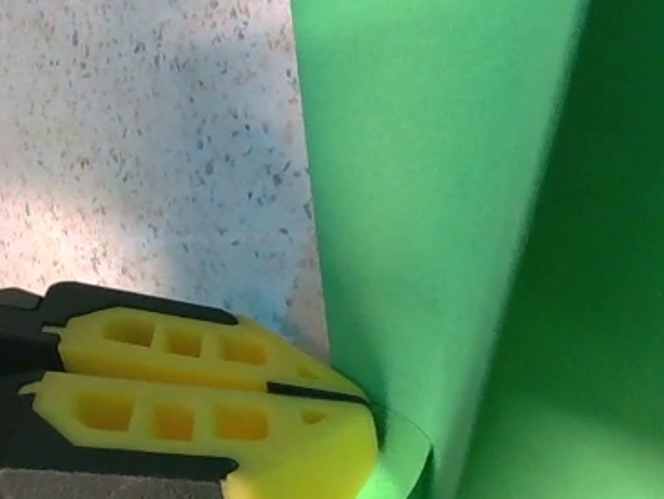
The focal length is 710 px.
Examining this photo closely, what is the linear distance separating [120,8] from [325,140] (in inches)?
3.81

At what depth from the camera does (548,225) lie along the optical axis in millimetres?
107

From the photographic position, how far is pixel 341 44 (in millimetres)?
140

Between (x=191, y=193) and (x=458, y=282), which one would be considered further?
(x=191, y=193)

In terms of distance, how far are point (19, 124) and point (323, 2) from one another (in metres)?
0.19

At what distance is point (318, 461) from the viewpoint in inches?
4.89

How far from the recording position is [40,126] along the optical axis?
269mm

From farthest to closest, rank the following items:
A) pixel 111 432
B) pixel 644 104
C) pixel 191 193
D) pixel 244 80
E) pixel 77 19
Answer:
pixel 77 19
pixel 191 193
pixel 244 80
pixel 111 432
pixel 644 104

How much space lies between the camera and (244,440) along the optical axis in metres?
0.13

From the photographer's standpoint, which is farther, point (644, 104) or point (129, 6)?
point (129, 6)

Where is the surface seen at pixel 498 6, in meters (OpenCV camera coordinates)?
(0.026, -0.038, 0.112)

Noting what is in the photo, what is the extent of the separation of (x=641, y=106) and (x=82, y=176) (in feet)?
0.65

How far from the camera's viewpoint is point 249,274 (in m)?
0.18

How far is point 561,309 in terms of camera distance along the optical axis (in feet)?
0.35

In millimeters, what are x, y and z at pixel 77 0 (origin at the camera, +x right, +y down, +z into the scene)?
(-78, -76, 232)

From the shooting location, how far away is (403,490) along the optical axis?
13.5 centimetres

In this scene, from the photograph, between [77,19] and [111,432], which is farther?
[77,19]

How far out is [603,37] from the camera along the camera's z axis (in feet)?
0.32

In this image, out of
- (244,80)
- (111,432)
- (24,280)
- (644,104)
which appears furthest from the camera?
(24,280)

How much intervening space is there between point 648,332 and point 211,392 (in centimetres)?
7.6

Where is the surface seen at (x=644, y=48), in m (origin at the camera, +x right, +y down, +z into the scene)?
(0.041, -0.027, 0.093)

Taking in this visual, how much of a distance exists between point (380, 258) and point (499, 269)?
3.0 cm

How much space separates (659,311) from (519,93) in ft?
0.13
